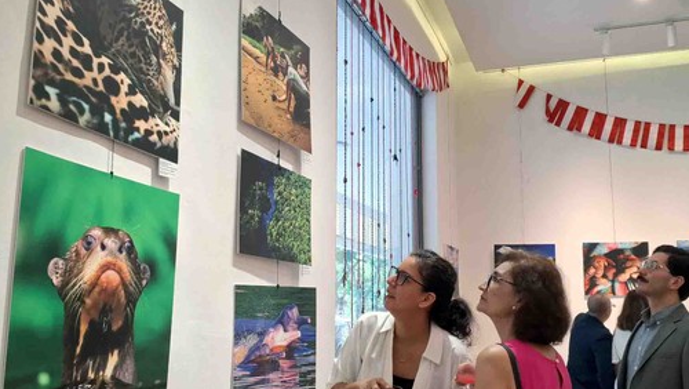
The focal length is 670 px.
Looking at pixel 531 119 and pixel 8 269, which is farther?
pixel 531 119

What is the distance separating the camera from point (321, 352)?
3.24 m

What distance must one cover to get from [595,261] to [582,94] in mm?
1822

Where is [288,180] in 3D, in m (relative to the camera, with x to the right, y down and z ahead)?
(-0.24, -0.06, 2.94)

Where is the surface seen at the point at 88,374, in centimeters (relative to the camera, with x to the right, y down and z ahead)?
(-65, 46, 171)

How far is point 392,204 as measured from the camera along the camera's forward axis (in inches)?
217

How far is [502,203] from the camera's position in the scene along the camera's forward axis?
7315 mm

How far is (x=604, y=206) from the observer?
694 centimetres

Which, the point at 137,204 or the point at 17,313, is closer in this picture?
the point at 17,313

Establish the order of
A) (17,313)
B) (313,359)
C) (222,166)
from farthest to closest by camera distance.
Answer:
(313,359) > (222,166) > (17,313)

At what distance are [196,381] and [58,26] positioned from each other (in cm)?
119

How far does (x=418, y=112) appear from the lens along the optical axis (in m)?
6.82

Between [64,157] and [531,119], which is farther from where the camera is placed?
[531,119]

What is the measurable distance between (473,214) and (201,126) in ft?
17.9

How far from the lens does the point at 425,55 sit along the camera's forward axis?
20.8 feet

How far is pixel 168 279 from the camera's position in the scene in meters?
2.07

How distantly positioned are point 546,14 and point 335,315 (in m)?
3.50

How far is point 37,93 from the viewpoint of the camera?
5.33 ft

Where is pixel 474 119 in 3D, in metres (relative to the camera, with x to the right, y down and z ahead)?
(1.49, -0.86, 7.59)

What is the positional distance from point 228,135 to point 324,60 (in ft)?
3.91

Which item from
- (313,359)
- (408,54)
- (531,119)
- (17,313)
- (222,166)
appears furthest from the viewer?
(531,119)

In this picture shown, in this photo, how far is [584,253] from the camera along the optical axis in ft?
22.7

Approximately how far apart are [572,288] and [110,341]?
19.4ft
